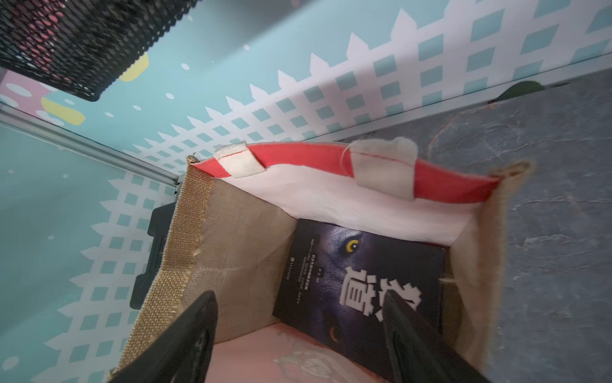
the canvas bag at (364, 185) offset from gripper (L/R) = right: 4.3 centimeters
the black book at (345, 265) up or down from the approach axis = down
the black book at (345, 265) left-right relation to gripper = right
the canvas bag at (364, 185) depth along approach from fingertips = 7.2 centimeters
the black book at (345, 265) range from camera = 30.6 centimeters
